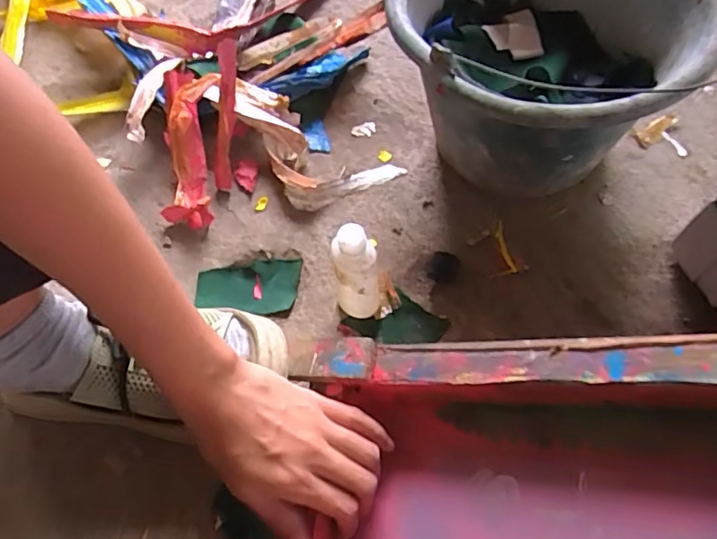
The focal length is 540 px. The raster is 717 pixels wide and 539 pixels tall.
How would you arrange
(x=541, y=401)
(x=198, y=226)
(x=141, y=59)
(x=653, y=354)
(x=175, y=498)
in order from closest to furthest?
1. (x=653, y=354)
2. (x=541, y=401)
3. (x=175, y=498)
4. (x=198, y=226)
5. (x=141, y=59)

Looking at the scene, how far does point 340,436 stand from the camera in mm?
339

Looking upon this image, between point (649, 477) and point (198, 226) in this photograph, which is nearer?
point (649, 477)

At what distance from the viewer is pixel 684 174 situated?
51.5cm

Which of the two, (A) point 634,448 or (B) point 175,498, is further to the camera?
(B) point 175,498

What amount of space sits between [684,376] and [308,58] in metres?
0.490

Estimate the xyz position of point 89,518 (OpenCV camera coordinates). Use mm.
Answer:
(-195, 181, 390)

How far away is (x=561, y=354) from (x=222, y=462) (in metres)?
0.211

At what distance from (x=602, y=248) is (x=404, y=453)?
260 mm

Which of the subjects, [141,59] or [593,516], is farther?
[141,59]

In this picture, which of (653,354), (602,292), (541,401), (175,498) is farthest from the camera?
(602,292)

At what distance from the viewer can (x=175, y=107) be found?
1.754 ft

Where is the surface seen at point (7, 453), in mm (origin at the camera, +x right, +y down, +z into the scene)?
(-269, 141, 412)

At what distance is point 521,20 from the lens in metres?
0.502

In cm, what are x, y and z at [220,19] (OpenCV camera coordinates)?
(-17.1, -31.0, 66.9)

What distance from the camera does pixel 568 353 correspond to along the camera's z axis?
0.319 m

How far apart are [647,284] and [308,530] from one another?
341 millimetres

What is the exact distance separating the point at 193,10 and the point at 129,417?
1.740 feet

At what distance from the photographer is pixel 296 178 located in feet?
1.701

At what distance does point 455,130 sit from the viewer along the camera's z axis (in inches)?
17.96

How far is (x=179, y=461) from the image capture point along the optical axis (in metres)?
0.400

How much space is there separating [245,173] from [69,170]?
31.1cm

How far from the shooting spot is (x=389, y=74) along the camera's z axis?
60.7 cm
